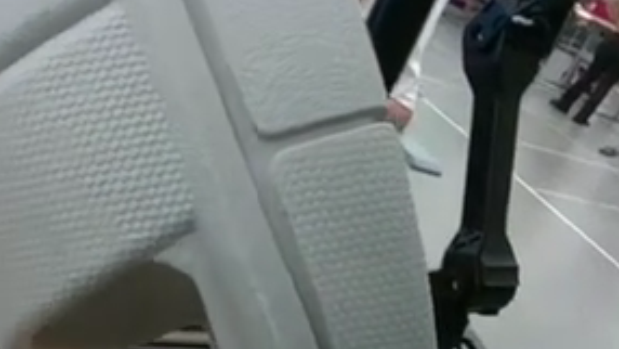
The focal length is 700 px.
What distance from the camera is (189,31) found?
7.0 cm

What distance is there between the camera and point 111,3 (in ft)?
0.23

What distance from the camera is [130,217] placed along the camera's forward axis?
70 mm

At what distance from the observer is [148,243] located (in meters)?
0.07

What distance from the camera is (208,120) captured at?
7.0cm

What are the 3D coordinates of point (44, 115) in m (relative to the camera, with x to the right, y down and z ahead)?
(-0.027, -0.006, 0.071)

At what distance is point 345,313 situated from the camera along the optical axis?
0.07m

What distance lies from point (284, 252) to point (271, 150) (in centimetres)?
1.0

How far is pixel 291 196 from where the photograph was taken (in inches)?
2.79

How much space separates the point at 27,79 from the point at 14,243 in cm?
1.8

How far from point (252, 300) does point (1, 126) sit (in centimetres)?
3.2

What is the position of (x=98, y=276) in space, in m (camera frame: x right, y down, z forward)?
(-0.022, 0.011, 0.071)

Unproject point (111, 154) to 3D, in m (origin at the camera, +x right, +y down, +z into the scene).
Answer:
(-0.020, -0.002, 0.070)

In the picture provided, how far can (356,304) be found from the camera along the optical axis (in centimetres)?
7.3

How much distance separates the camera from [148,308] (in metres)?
0.08

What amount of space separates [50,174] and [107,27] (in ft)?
0.05

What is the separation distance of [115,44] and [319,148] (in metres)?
0.02

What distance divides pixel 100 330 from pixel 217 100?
3.2cm
